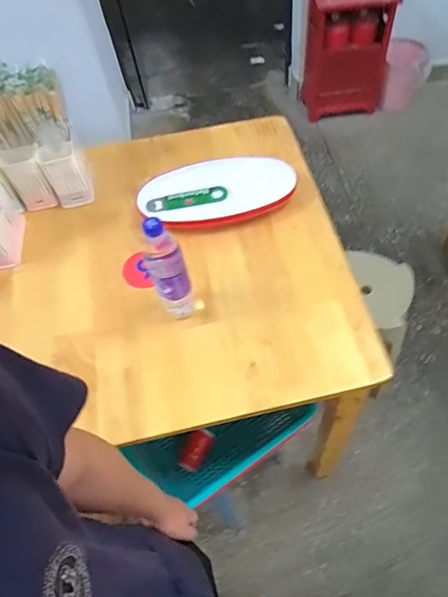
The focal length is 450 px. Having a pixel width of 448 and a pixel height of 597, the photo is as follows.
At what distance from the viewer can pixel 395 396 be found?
1469 millimetres

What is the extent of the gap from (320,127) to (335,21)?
46.3 centimetres

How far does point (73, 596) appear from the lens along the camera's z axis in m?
0.259

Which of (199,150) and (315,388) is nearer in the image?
(315,388)

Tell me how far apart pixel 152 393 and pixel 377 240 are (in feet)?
4.576

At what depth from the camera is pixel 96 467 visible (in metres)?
0.466

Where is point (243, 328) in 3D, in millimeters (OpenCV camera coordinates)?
(42, 59, 855)

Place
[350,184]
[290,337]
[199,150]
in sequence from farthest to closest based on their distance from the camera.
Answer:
[350,184] > [199,150] > [290,337]

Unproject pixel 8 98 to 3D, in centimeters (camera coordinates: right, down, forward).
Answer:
(-39.6, -37.1, 92.6)

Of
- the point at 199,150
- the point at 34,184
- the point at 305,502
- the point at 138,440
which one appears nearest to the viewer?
the point at 138,440

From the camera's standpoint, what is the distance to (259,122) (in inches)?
46.48

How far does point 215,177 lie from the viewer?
1.025m

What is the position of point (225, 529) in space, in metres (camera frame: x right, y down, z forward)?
(0.010, 0.685, 1.301)

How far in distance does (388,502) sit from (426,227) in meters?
1.120

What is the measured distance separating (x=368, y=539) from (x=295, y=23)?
2205 mm

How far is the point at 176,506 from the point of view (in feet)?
2.166

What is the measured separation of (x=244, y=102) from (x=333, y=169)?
647mm

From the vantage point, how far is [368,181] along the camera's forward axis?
208.3 centimetres

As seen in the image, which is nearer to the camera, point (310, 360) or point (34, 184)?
point (310, 360)

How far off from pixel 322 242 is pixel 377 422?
0.767 m

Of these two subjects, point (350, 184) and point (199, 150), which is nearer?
point (199, 150)

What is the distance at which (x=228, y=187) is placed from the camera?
1022 millimetres

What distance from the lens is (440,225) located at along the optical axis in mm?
1803
